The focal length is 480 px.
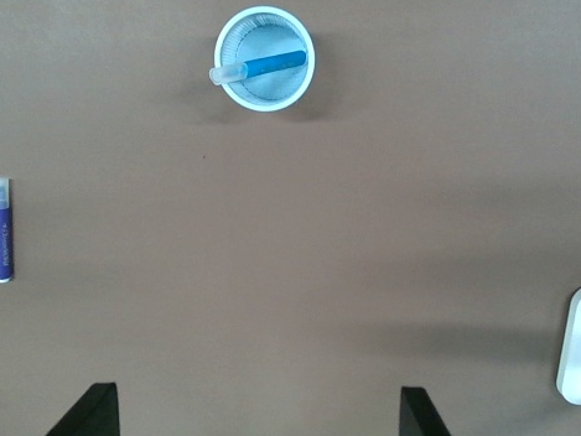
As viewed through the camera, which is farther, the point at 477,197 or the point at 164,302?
the point at 164,302

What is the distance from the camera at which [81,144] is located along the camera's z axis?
552 millimetres

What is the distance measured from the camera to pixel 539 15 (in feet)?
1.643

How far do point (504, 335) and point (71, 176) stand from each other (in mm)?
568

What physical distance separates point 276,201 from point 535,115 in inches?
12.06

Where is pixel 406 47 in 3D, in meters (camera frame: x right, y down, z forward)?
(0.125, -0.183, 0.514)

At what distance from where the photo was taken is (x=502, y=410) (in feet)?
2.085

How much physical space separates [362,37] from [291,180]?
0.173m

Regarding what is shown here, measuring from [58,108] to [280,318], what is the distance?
0.360m

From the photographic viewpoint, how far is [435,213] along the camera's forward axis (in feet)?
1.849

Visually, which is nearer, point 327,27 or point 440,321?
point 327,27

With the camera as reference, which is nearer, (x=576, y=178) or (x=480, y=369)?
(x=576, y=178)

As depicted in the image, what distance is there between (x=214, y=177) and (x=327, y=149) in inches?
5.28

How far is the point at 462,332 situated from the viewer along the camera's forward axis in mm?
605

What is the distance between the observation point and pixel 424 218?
566mm

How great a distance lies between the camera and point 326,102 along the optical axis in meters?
0.532

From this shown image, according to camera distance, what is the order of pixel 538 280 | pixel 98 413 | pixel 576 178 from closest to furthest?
pixel 98 413 → pixel 576 178 → pixel 538 280

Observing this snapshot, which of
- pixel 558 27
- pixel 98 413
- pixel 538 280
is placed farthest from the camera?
pixel 538 280

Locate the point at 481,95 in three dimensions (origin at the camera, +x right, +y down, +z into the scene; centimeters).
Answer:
(21.0, -13.4, 52.5)

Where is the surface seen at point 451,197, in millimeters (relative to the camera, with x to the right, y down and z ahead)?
(188, -24, 558)

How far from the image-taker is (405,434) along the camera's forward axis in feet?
0.456

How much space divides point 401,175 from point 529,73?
174 mm

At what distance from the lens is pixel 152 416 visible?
65.4 cm
